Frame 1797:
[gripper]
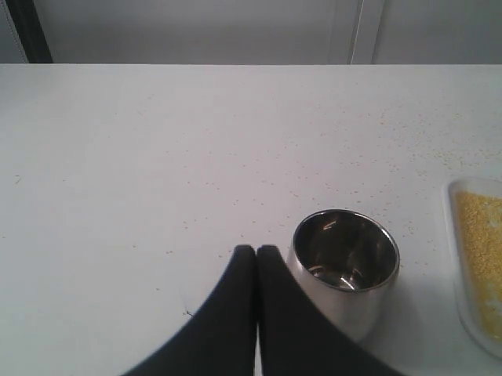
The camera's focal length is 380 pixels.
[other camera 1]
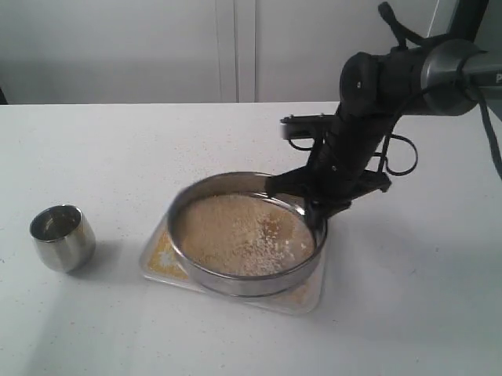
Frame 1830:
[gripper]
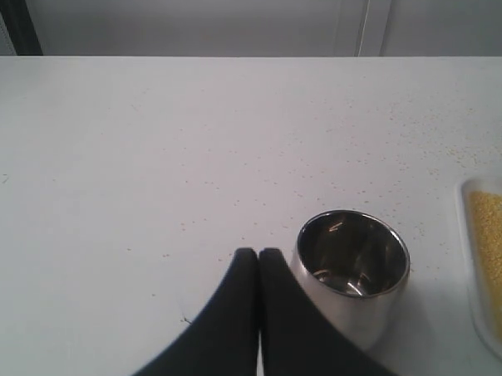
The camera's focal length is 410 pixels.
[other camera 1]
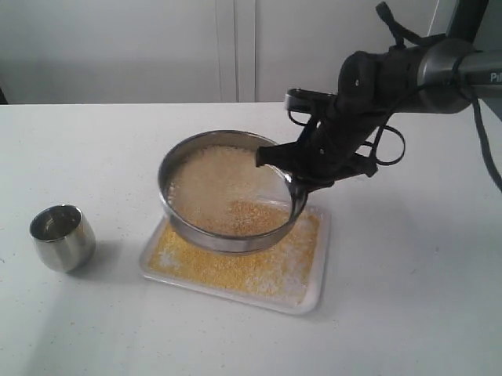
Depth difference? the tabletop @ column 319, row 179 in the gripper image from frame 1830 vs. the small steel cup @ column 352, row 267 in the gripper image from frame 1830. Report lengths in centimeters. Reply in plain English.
11.6cm, approximately.

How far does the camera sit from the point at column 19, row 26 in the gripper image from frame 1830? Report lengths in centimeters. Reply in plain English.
87.5cm or so.

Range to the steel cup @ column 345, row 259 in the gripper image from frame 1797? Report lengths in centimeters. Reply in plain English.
28.9cm, roughly.

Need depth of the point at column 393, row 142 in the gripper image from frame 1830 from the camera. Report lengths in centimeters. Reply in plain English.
Maybe 46.4cm.

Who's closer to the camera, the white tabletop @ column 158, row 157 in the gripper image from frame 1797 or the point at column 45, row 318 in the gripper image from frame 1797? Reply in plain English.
The point at column 45, row 318 in the gripper image from frame 1797 is the nearer one.

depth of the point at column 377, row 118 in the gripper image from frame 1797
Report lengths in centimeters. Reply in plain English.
The point at column 377, row 118 in the gripper image from frame 1797 sits about 51.7cm away.

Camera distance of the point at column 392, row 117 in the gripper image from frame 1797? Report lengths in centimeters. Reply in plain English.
That's 52.0cm.

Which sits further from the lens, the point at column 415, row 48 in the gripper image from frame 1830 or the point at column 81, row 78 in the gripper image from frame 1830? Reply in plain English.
It's the point at column 415, row 48 in the gripper image from frame 1830.

